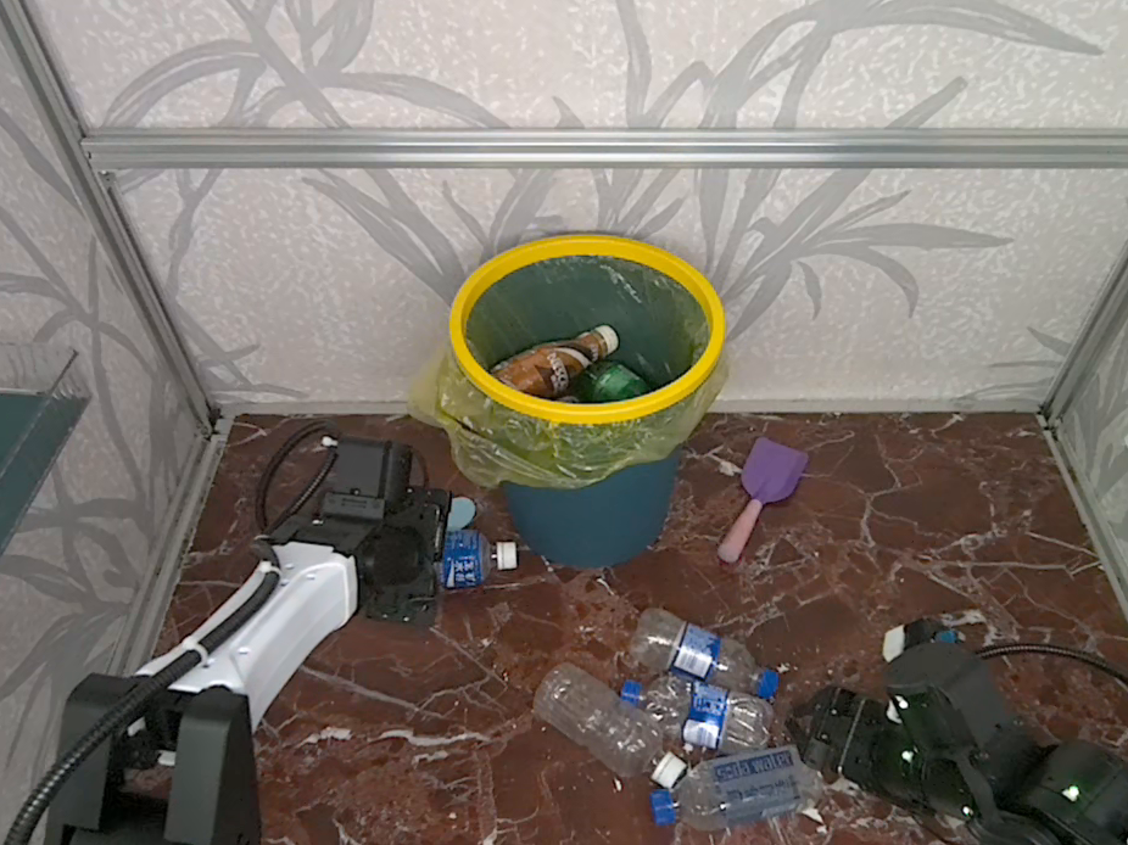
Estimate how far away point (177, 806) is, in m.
0.462
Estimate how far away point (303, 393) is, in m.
1.271
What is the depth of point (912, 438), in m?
1.216
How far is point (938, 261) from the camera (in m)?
1.112
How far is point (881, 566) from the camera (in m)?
1.081
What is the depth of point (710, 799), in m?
0.846
